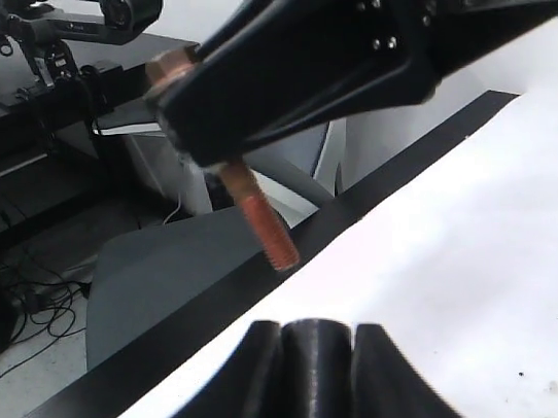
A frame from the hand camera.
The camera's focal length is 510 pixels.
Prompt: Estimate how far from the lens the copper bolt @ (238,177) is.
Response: 0.148 metres

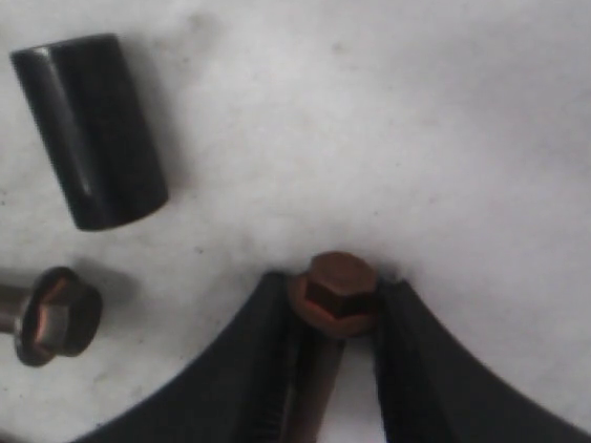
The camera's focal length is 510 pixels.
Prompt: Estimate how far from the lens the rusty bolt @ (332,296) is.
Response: 0.100 metres

